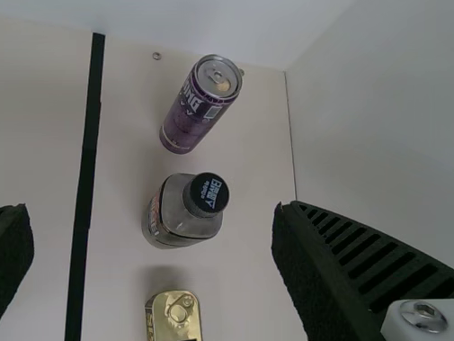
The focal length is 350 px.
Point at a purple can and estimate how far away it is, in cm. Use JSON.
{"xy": [211, 86], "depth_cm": 36.9}
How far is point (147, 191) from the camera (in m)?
0.47
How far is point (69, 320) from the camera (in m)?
0.40
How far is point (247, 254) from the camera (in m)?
0.49
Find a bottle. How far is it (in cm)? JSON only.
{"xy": [183, 213], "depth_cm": 33.6}
